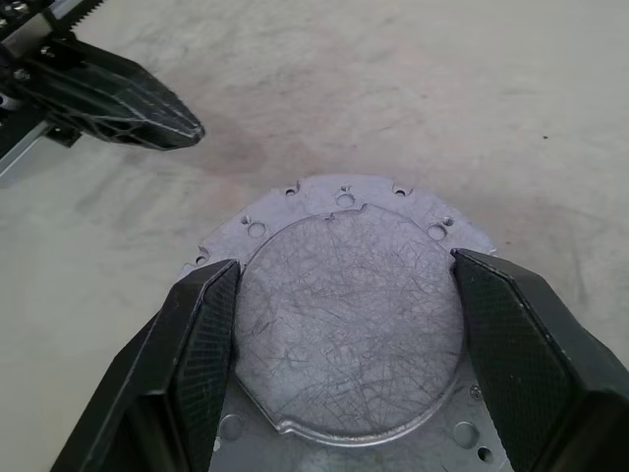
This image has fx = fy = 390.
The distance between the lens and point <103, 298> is 148 mm.
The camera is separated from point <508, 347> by 72 mm.
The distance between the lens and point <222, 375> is 82 mm.
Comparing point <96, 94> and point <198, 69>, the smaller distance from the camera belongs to point <96, 94>.
